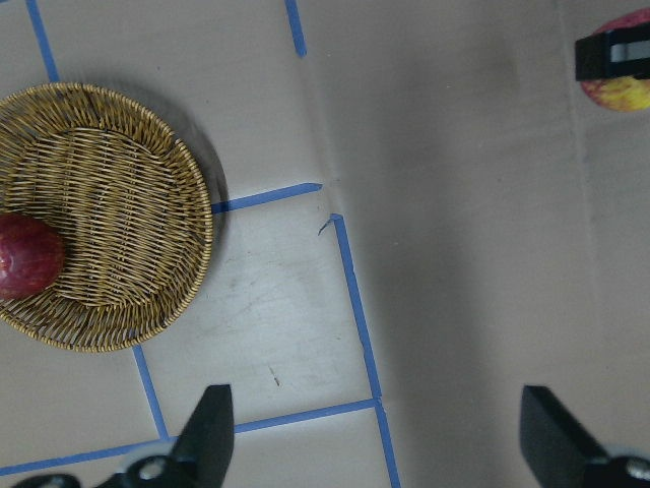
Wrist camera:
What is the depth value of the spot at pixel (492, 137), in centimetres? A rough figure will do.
about 45 centimetres
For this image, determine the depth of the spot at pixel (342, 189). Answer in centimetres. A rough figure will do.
about 46 centimetres
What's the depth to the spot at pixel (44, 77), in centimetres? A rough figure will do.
about 45 centimetres
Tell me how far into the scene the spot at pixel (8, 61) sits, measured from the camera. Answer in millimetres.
about 448 millimetres
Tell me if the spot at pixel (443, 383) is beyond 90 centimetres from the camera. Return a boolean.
false
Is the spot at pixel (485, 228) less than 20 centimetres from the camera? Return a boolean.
false
